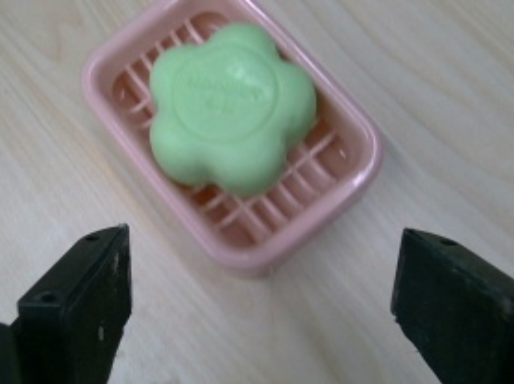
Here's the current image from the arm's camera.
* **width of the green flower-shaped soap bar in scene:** 5.8 centimeters
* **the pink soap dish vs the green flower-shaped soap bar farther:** the pink soap dish
